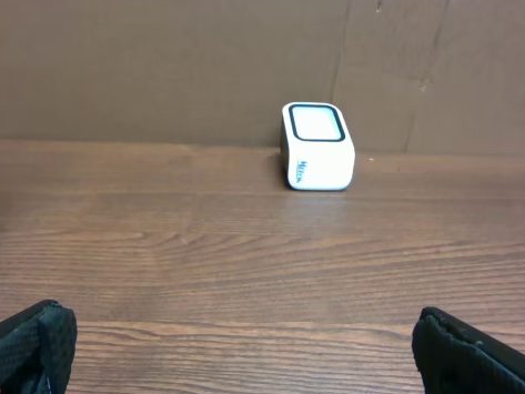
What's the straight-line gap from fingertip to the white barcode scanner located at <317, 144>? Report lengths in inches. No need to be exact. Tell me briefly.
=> Straight-line range from the fingertips to the white barcode scanner located at <317, 144>: 16 in.
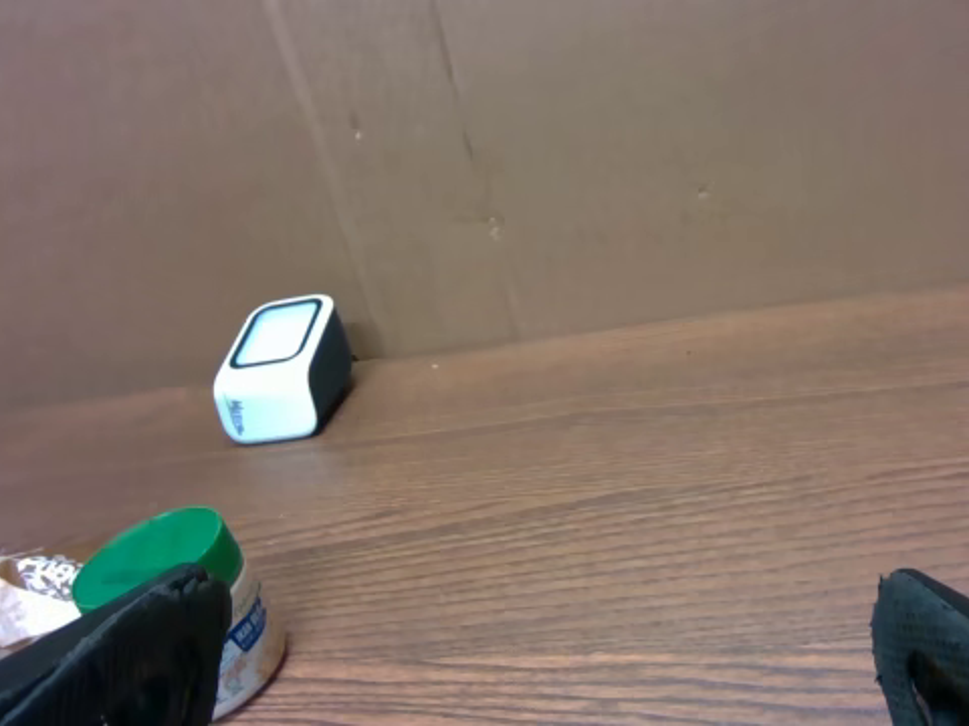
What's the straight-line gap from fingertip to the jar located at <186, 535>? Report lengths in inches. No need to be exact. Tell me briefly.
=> Straight-line range from the fingertips to the jar located at <186, 535>: 11 in.
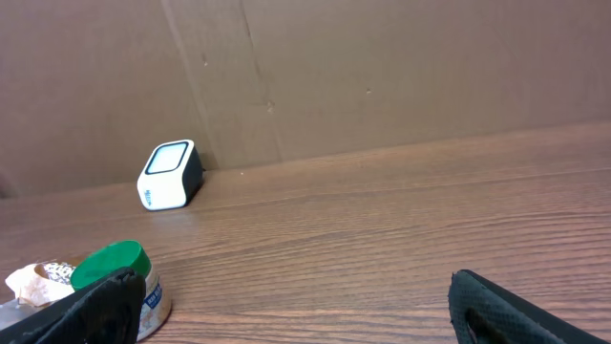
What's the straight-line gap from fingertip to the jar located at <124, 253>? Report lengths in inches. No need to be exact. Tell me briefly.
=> Straight-line range from the fingertips to the jar located at <124, 253>: 11 in.
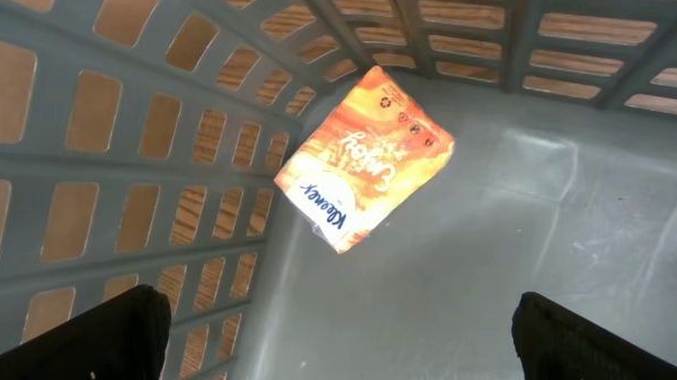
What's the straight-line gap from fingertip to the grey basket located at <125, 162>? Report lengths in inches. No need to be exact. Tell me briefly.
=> Straight-line range from the fingertips to the grey basket located at <125, 162>: 3 in.
